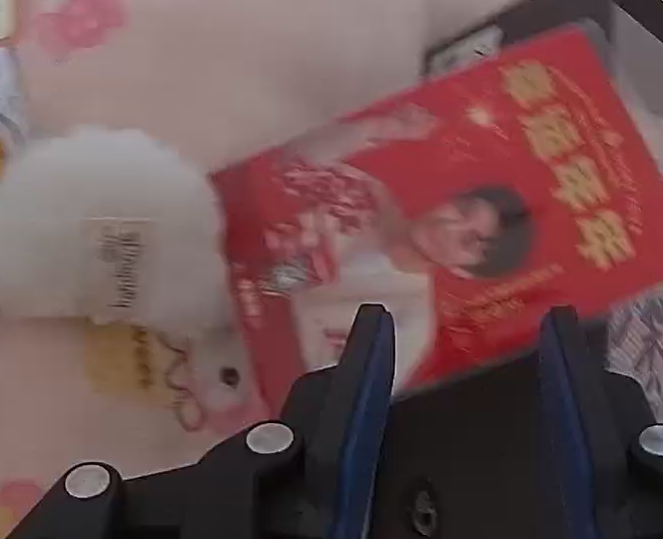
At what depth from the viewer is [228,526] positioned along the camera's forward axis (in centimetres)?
7.1

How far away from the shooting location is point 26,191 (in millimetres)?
155

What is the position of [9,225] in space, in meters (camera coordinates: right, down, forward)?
(-0.091, -0.009, 0.156)

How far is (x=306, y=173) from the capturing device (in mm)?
174

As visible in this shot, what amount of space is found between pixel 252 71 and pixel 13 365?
0.13 metres

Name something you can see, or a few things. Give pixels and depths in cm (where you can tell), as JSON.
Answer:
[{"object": "red card", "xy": [457, 207]}, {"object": "white fluffy pouch", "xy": [88, 237], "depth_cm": 16.0}]

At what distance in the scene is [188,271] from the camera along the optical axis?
17.8 centimetres

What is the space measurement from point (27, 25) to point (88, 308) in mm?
91

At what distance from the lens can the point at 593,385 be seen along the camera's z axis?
0.09 m

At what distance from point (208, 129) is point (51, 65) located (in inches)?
2.33

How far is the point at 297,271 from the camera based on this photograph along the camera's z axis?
0.18m

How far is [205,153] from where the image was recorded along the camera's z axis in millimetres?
204

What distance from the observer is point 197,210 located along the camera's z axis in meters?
0.18

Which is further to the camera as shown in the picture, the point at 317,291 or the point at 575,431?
the point at 317,291

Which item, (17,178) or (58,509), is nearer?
(58,509)

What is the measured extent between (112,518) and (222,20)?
177mm

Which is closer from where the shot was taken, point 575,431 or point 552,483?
point 575,431

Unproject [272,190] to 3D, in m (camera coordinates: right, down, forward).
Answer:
(-0.018, -0.023, 0.180)
